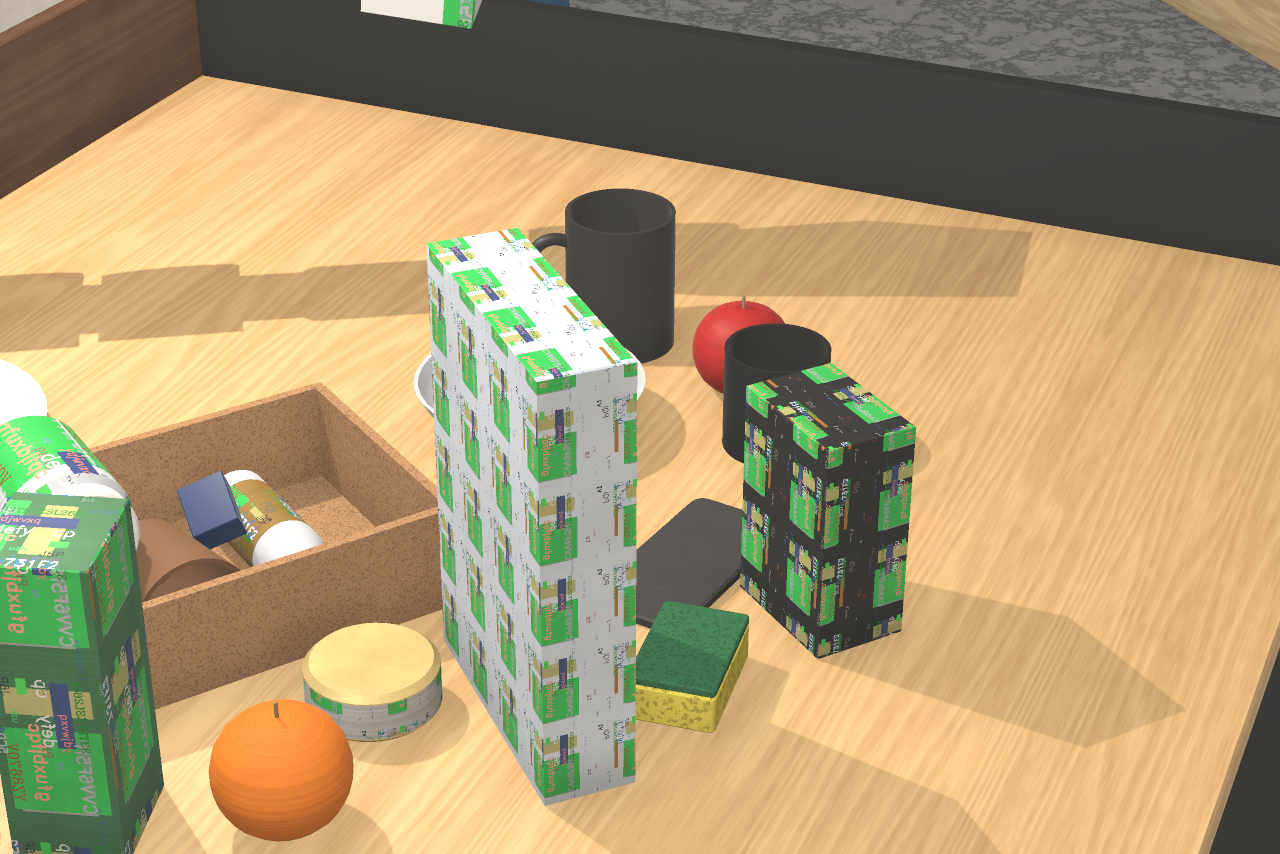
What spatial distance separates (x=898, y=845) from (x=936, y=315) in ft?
2.214

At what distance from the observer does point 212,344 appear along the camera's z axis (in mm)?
1881

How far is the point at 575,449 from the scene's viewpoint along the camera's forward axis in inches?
49.95

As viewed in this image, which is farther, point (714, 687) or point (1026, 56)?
point (1026, 56)

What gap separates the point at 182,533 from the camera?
151.0cm

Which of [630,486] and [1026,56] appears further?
[1026,56]

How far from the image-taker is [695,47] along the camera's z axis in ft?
7.039

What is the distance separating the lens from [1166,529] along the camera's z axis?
1.647 meters

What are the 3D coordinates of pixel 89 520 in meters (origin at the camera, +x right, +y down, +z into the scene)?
(-0.298, 0.051, 1.274)

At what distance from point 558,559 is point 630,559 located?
44 mm

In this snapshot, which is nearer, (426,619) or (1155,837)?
(1155,837)

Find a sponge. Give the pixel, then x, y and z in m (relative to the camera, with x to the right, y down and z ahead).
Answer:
(690, 665), at (0.031, 0.147, 1.446)

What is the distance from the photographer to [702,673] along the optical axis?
1439mm

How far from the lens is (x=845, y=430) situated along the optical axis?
145.4 centimetres

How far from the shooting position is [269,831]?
1.321 metres

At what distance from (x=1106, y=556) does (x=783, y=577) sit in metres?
0.246

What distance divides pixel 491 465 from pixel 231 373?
54.9 centimetres

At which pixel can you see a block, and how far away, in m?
(211, 511), 1.532 m

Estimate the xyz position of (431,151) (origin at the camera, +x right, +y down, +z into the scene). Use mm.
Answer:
(-197, -260, 2221)
